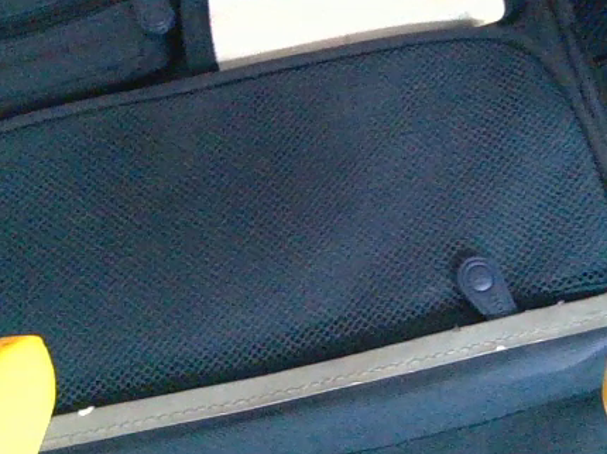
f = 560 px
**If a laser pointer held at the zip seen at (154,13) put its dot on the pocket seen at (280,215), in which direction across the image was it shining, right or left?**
Right

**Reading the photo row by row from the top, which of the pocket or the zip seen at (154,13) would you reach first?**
The zip

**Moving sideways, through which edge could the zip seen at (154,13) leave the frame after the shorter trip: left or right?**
Left

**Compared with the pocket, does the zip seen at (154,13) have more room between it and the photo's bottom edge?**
Yes

